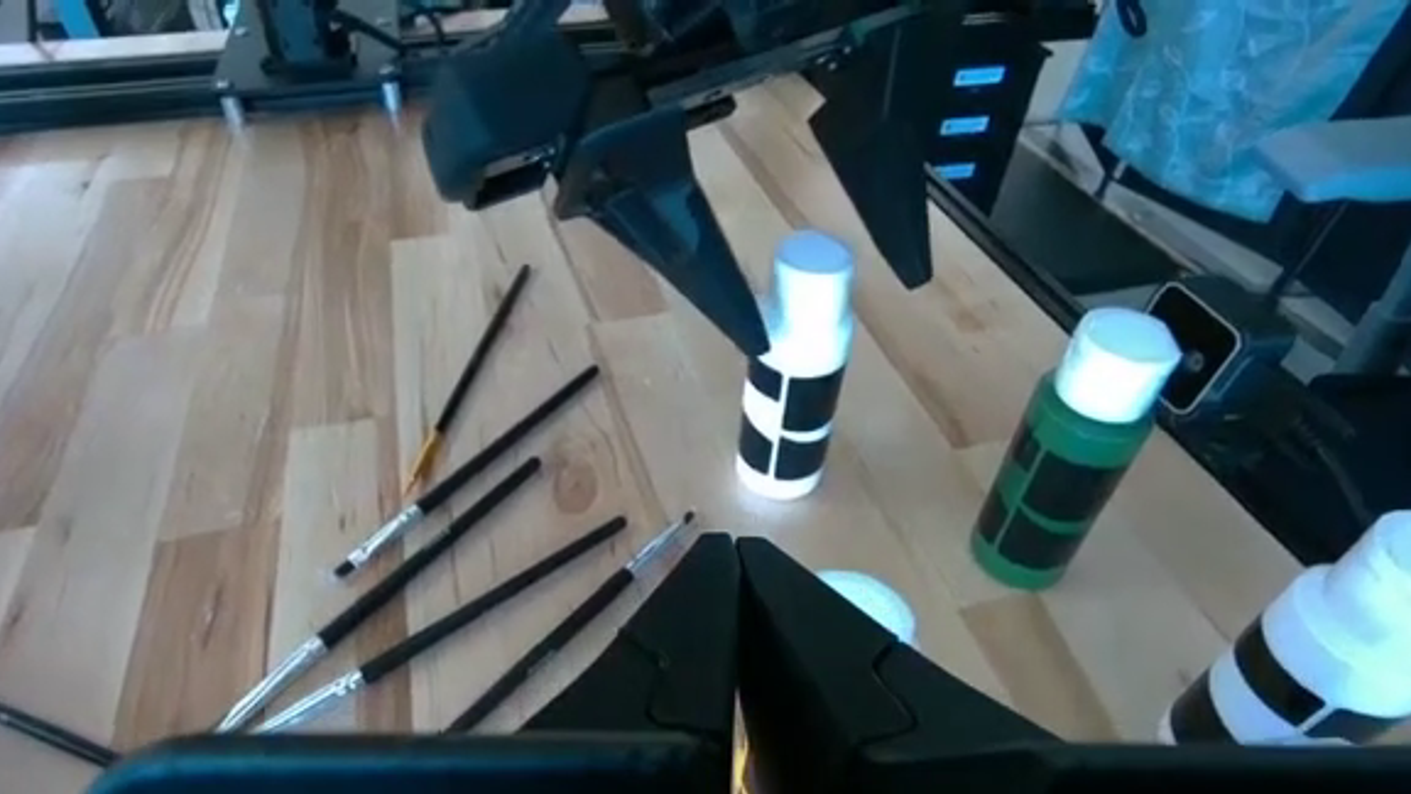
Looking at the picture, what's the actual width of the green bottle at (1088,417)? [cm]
3 cm
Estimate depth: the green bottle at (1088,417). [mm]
227 mm
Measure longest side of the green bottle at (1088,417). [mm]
100 mm
